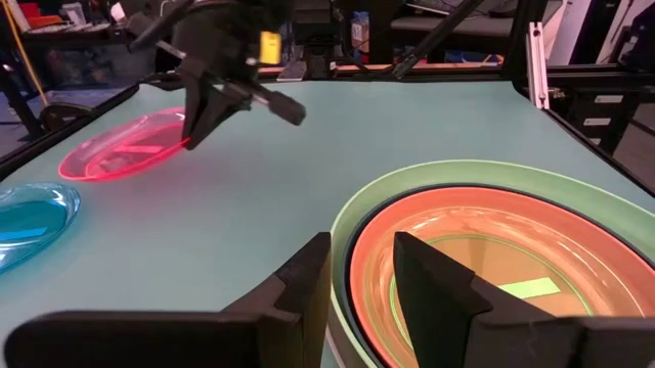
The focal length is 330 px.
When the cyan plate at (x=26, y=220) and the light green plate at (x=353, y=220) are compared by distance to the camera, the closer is the light green plate.
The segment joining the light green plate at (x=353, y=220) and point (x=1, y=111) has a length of 156 inches.
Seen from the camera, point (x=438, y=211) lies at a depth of 11 inches.
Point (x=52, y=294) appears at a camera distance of 10 inches.
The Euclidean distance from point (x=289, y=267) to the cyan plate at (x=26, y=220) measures 15 inches.
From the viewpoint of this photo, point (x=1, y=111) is 113 inches away.
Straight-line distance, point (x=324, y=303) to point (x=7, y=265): 13 inches.
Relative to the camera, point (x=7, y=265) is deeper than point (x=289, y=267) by 8 inches.
